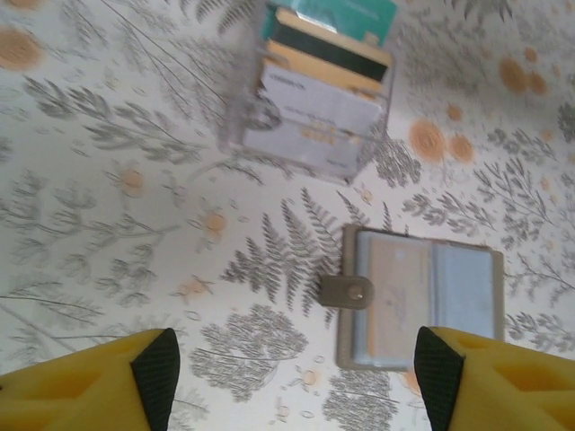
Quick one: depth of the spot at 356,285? roughly 22.3cm
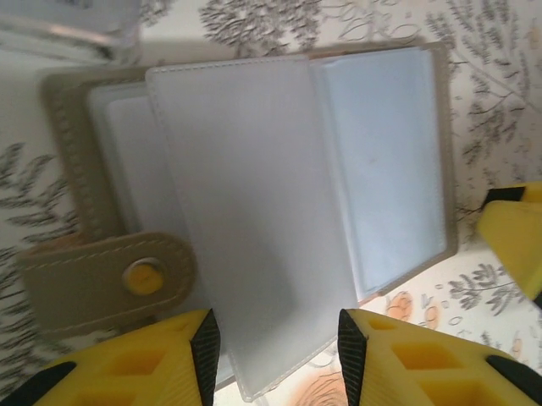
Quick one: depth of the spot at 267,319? roughly 10.4cm
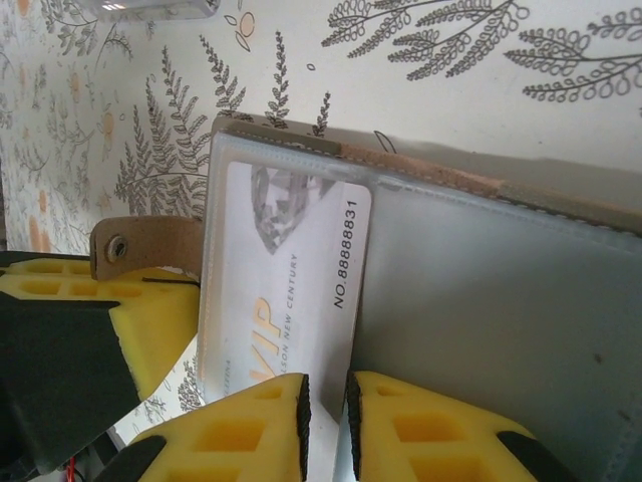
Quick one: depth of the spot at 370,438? roughly 6.3cm
